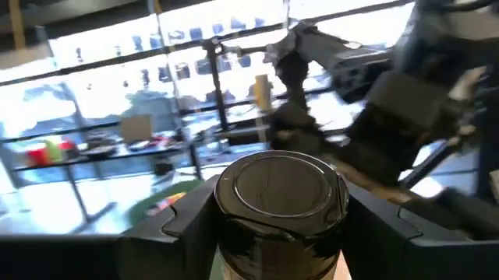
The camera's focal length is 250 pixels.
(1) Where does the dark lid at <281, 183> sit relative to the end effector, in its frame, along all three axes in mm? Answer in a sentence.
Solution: Measured from the fingertips in the gripper frame, the dark lid at <281, 183> lies 1 millimeter right, 11 millimeters up and 17 millimeters back.
